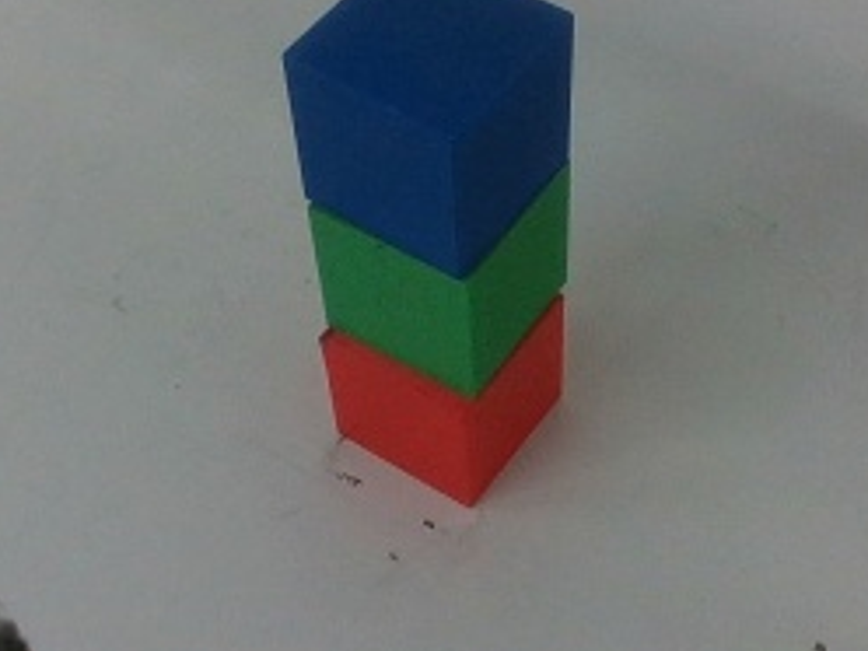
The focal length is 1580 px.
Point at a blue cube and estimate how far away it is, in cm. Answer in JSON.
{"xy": [425, 75], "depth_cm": 36.2}
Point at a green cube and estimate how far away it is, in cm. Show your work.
Location: (442, 323)
Opposite edges: (327, 311), (566, 274)
Size in the image = sqrt((566 - 327)^2 + (311 - 274)^2) = 242 px
Physical size ≈ 6.6 cm
Depth = focal length * physical size / size in the image = 1580 * 6.6 / 242 = 43.1 cm
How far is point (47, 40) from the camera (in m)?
0.593
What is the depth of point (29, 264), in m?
0.531
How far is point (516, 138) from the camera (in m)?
0.374
